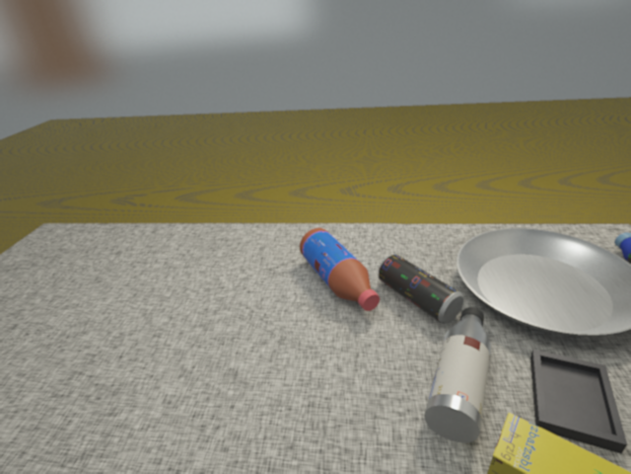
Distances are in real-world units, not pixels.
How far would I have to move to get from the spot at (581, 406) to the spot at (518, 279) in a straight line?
0.235 metres
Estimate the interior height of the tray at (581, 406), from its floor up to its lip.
0.010 metres
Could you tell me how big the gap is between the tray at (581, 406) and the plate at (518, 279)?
0.028 metres
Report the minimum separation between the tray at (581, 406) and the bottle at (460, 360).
0.052 metres
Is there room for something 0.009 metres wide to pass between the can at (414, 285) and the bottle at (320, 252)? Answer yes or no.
Yes
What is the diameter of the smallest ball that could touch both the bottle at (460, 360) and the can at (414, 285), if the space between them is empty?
0.012 metres
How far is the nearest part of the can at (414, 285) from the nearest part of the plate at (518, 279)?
0.018 metres
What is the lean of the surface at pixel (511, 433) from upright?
90°
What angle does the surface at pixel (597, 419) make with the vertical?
90°
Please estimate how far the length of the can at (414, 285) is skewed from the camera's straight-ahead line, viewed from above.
33°
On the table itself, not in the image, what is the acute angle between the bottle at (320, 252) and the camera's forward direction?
24°
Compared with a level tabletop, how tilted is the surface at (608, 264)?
45°
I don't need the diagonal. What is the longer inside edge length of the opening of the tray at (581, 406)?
0.090 metres
